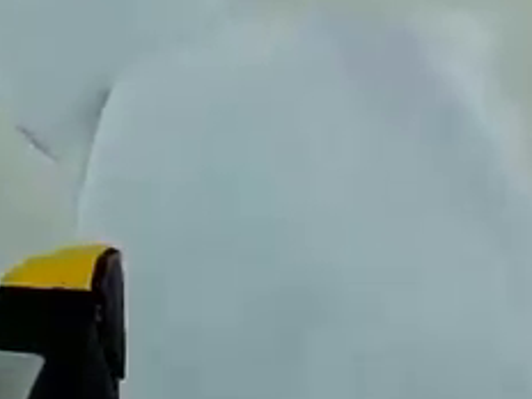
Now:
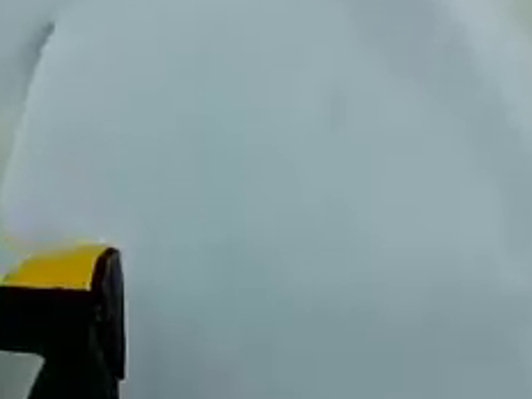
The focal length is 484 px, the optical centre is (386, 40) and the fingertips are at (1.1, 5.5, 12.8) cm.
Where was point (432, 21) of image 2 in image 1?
[434, 93]
